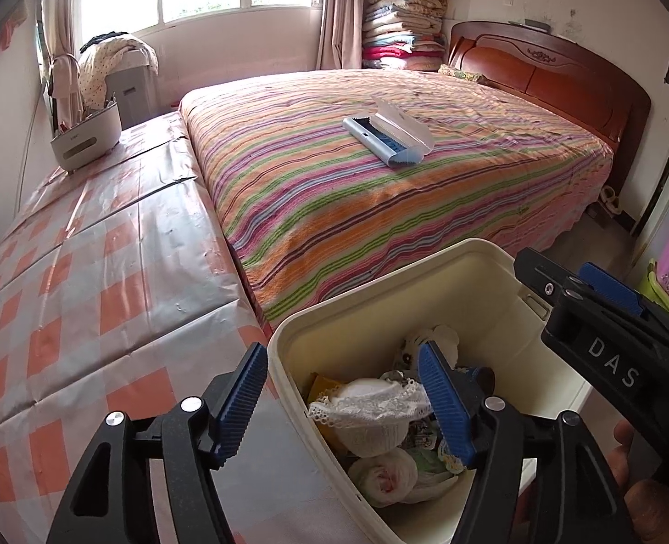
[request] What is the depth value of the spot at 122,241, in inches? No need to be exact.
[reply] 10
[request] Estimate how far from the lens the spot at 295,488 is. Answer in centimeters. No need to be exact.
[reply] 11
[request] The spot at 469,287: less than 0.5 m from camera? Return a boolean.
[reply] true
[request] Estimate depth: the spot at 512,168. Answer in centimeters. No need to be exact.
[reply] 41
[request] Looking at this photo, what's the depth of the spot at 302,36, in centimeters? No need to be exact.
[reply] 201
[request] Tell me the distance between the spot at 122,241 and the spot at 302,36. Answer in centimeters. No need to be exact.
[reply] 285
